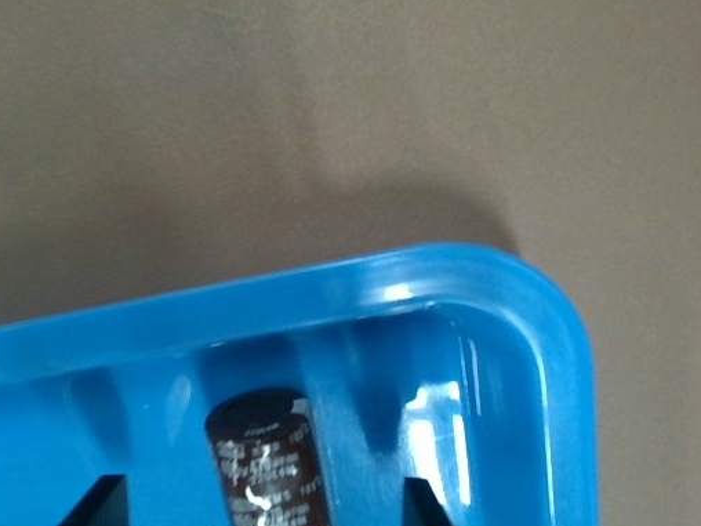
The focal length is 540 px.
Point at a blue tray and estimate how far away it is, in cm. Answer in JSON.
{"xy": [501, 290], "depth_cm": 11.7}
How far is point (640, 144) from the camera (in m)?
0.138
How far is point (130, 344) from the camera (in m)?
0.122
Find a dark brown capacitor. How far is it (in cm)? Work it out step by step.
Pixel: (273, 504)
Opposite edges: (231, 520), (325, 495)
Size in the image = √((325 - 231)² + (520 - 495)²) = 97 px
Actual size ≈ 2.6 cm
Depth = focal length · actual size / size in the image = 540 · 2.6 / 97 = 14.5 cm
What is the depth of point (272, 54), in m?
0.133
